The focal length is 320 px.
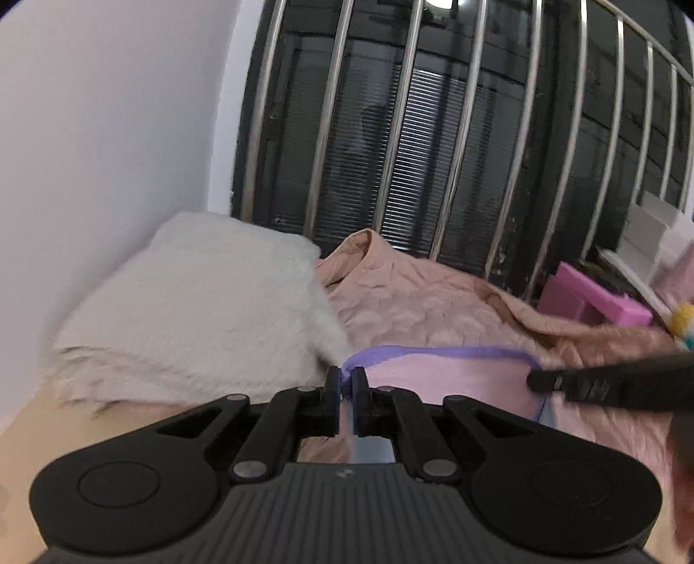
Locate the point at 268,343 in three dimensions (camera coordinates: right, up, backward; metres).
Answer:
(-0.071, -0.044, -0.288)

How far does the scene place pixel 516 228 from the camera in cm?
72.7

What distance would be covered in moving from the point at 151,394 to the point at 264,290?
161 millimetres

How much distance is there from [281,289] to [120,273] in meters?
0.202

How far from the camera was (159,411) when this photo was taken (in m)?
0.277

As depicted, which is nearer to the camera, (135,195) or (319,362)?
(319,362)

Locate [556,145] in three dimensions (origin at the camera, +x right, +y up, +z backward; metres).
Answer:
(0.490, 0.350, -0.580)

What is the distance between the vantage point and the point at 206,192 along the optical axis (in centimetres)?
68.8

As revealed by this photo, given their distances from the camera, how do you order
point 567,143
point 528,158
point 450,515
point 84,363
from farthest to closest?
point 528,158 > point 567,143 > point 84,363 > point 450,515

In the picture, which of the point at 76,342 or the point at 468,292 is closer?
the point at 76,342

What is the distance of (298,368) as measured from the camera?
28.1cm

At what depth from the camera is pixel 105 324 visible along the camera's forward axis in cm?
26.2

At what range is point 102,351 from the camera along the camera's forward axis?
0.815ft

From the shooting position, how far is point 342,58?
50.2 cm

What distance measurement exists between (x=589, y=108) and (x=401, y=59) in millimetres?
493

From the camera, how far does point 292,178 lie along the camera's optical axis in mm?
675

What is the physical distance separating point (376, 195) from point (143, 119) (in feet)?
1.513
